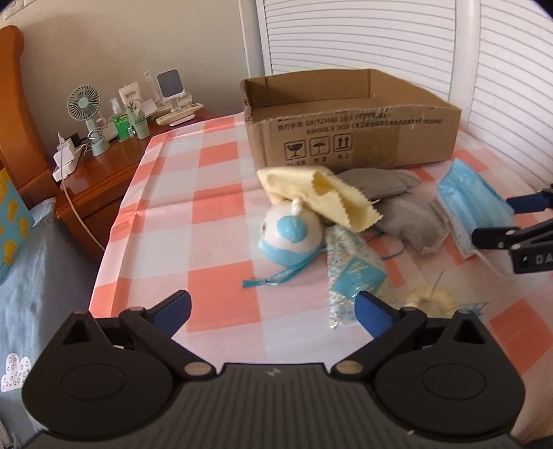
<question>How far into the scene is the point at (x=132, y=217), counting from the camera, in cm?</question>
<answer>26.2 centimetres</answer>
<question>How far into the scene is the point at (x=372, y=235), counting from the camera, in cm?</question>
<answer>21.1 centimetres</answer>
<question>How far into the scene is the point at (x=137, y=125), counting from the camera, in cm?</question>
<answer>56.2 centimetres</answer>
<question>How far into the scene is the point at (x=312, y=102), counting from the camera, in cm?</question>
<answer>43.1 centimetres</answer>
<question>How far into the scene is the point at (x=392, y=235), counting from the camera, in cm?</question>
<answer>20.4 centimetres</answer>
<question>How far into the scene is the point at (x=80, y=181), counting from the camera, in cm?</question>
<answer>49.3 centimetres</answer>
